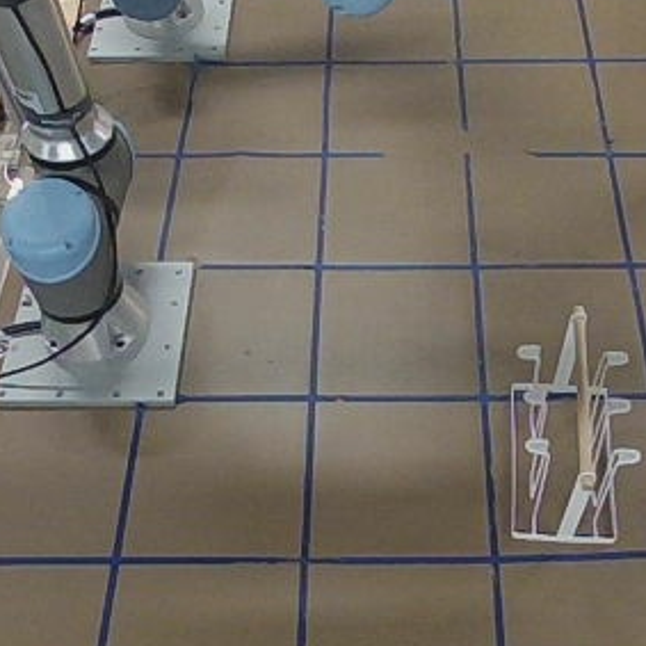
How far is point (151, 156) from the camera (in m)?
1.422
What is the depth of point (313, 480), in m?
1.118
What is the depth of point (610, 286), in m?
1.275
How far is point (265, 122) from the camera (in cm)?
146.0
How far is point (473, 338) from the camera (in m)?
1.231
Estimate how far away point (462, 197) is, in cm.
137.4
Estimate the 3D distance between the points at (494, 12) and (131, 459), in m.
1.119
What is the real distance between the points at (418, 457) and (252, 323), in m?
0.335
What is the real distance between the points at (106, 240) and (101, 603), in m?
0.458
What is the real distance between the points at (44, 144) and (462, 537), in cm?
72.3
